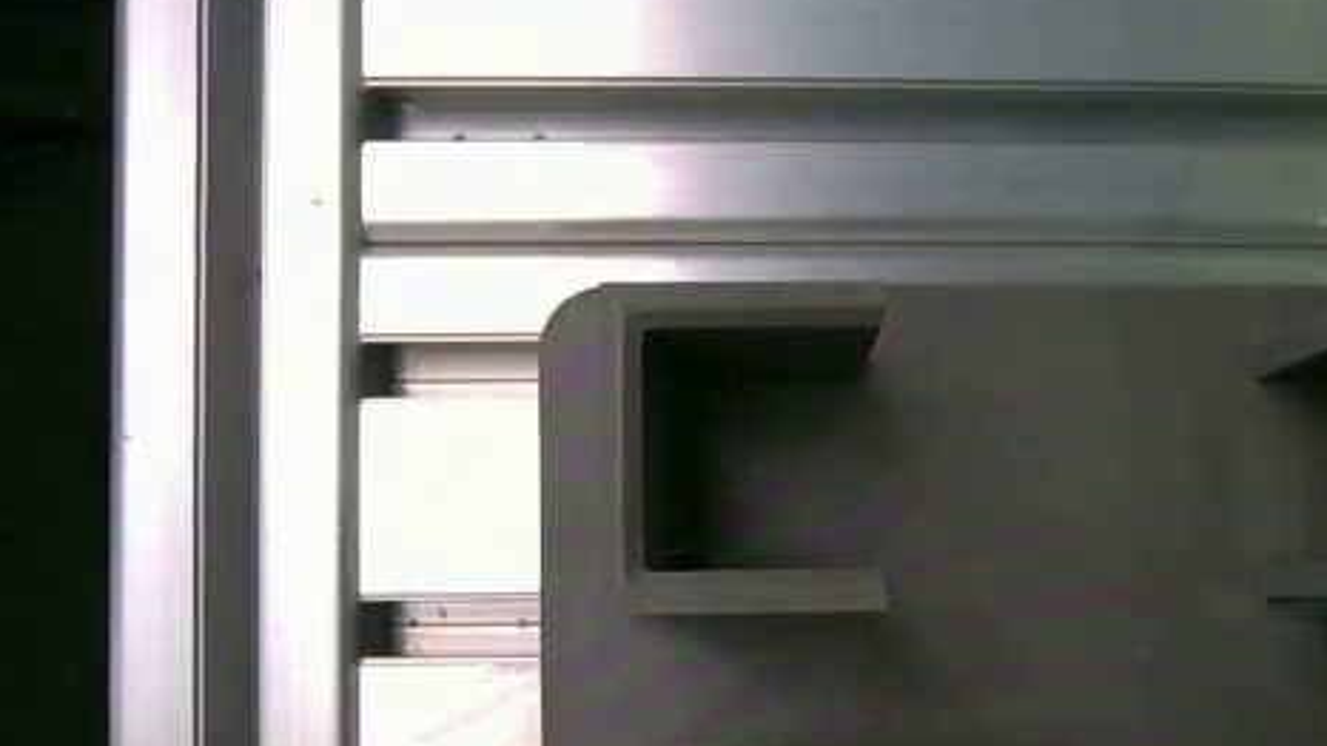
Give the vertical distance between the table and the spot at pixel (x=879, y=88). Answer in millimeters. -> 0
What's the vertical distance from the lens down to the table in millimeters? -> 175
